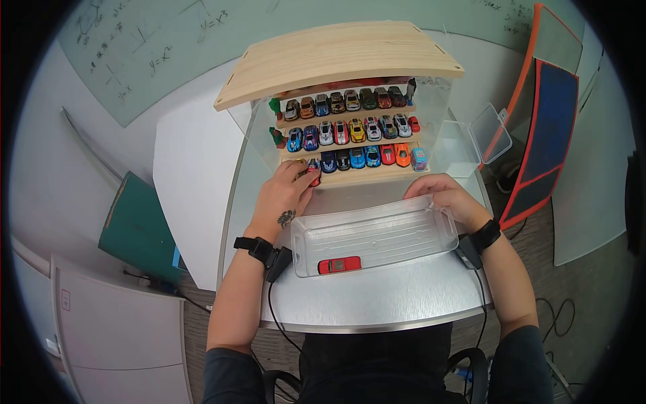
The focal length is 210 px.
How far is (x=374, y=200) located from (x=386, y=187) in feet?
0.120

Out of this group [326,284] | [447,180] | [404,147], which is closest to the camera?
[447,180]

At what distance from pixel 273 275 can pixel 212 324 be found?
0.497 feet

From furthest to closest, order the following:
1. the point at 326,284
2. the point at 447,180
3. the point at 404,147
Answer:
the point at 404,147 > the point at 326,284 > the point at 447,180

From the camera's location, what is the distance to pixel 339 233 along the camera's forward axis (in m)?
0.383

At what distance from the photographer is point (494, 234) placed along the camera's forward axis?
0.855ft

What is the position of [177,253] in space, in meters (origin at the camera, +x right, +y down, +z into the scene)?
(-0.893, 0.301, 0.978)

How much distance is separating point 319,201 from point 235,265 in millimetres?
206

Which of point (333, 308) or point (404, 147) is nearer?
point (333, 308)

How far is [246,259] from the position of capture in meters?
0.328

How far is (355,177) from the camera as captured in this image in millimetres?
417

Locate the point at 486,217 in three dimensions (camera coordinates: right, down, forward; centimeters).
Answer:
(27.1, 2.3, 27.0)

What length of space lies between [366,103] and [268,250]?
0.333m

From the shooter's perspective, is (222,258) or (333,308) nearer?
(333,308)

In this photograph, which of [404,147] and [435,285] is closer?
[435,285]

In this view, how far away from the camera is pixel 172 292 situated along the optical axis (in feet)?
3.540

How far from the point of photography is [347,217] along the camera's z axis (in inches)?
15.38

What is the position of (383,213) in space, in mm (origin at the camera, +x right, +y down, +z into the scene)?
(107, 19, 378)

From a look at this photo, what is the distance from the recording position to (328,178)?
0.426m

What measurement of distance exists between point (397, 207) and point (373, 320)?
0.688 ft

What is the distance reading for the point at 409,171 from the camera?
39.8cm

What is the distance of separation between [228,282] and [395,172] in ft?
1.252

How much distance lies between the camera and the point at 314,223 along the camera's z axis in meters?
0.398
